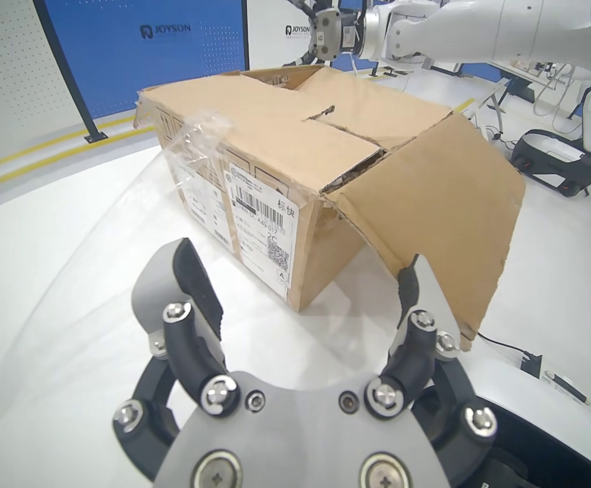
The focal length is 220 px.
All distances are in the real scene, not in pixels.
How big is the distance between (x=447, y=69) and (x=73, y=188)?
7.414m

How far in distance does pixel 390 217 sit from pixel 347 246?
0.095 meters

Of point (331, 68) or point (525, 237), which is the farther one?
point (525, 237)

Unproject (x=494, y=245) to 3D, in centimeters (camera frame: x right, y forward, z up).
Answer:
(18.0, 18.9, -0.1)

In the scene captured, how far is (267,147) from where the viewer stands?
0.538 ft

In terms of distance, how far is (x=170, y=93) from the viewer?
0.221 meters

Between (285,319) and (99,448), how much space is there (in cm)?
18.6

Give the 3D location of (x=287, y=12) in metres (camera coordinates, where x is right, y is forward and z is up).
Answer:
(-0.092, 2.148, 2.361)

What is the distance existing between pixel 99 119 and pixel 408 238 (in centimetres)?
235.2

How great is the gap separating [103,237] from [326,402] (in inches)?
14.48

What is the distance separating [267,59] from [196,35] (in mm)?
824

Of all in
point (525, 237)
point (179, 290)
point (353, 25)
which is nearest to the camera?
point (179, 290)

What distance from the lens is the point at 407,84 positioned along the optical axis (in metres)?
3.800

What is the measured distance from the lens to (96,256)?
279 mm

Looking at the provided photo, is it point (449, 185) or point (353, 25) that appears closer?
point (449, 185)

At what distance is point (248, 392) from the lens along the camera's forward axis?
0.058 m

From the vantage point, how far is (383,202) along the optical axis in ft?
0.492

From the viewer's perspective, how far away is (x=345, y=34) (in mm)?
353

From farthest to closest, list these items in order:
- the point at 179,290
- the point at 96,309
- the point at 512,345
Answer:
1. the point at 512,345
2. the point at 96,309
3. the point at 179,290

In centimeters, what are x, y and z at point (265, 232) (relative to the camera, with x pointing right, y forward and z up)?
(-2.6, 19.7, 1.0)

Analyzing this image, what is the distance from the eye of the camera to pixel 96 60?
4.632 ft

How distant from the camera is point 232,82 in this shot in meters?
0.251

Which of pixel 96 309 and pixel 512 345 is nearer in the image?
pixel 96 309
